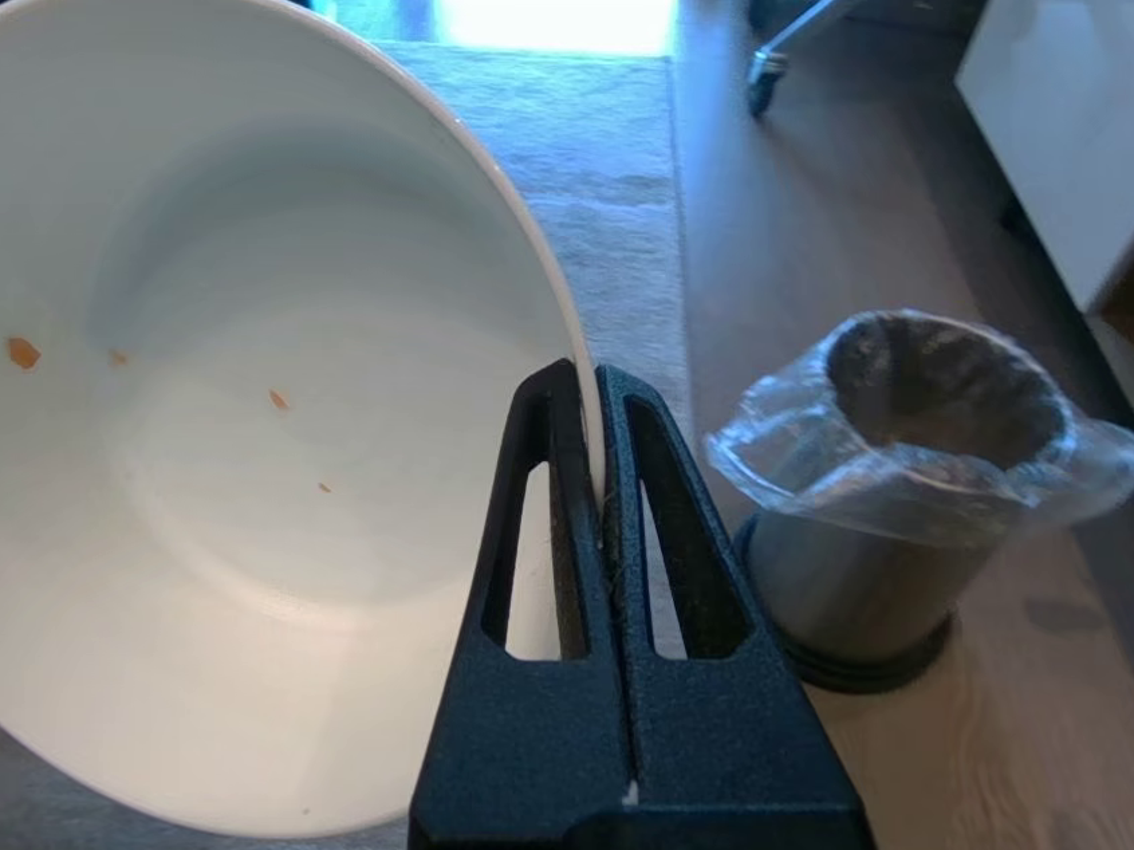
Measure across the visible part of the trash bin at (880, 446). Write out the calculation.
Real size ≈ 23.9 cm
Endpoints: (804, 353), (981, 569)
Apparent size = √((981 − 804)² + (569 − 353)²) = 279 px
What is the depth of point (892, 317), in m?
0.753
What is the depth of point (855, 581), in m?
0.758
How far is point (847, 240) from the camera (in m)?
1.340
